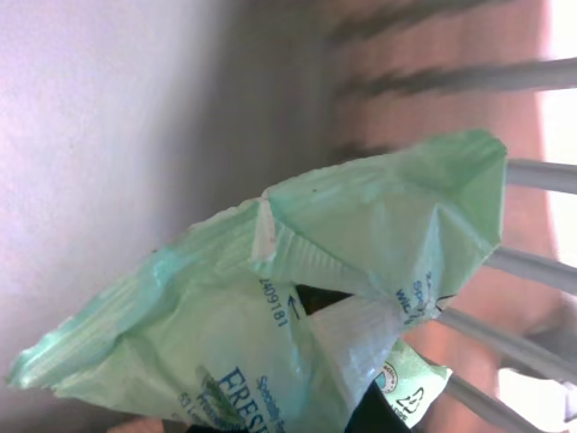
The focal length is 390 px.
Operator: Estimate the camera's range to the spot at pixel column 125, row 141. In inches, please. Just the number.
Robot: 8.1
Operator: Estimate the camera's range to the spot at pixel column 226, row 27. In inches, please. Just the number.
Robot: 8.4
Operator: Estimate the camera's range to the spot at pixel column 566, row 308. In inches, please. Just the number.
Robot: 19.9
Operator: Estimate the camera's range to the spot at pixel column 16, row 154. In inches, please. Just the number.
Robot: 7.2
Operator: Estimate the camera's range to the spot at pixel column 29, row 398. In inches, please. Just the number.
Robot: 8.4
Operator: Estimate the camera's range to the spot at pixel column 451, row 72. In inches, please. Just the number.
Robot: 12.4
